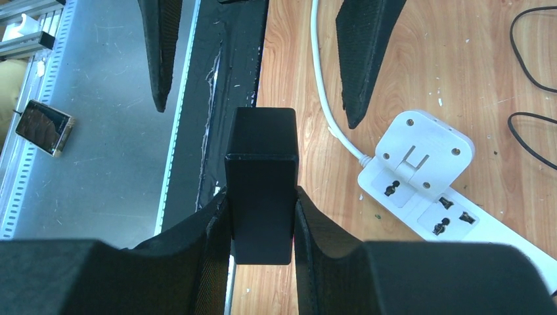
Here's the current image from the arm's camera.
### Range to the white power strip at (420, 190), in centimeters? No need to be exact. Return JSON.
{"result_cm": 24}

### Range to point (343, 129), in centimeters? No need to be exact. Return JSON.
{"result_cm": 32}

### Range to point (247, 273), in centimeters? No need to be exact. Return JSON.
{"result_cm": 32}

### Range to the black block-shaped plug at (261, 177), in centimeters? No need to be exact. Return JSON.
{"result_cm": 11}

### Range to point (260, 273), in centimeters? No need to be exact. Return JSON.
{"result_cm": 32}

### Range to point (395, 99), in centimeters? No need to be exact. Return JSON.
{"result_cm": 30}

